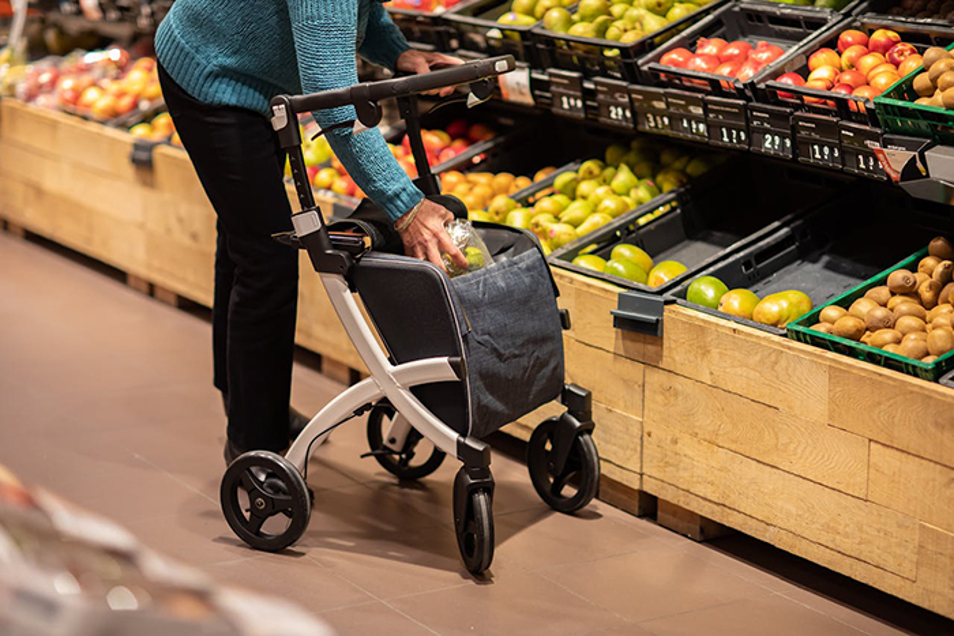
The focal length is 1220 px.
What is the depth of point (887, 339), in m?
2.697
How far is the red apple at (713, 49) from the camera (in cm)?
353.7
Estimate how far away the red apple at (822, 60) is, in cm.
320.9
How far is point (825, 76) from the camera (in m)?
3.139
